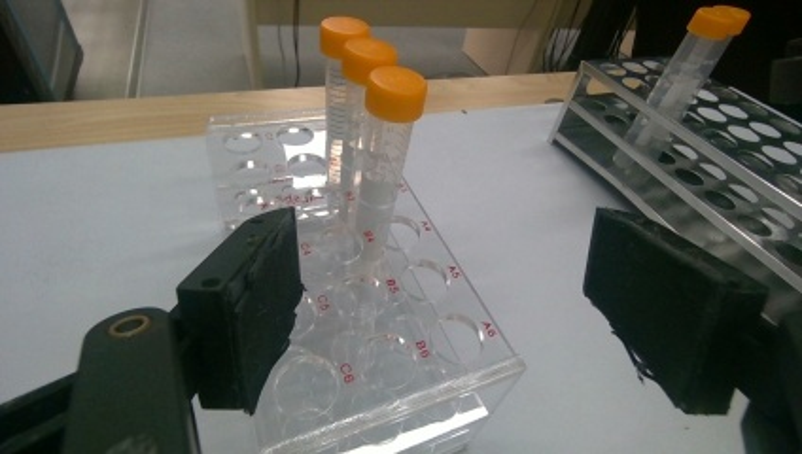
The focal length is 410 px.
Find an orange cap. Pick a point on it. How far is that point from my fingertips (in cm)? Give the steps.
Where the fingertips would meet: at (437, 234), depth ~ 11.2 cm
Orange cap: at (396, 84), depth ~ 13.5 cm
Ahead = object depth - fingertip depth = 13.5 - 11.2 = 2.3 cm
Right of the fingertips ~ -1.1 cm
Down from the fingertips ~ -4.9 cm
Total distance = sqrt(ahead**2 + right**2 + down**2) = sqrt(2.3**2 + (-1.1)**2 + (-4.9)**2) = 5.5 cm
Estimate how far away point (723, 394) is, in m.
0.07
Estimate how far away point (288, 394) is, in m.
0.11
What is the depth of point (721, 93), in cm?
29.9
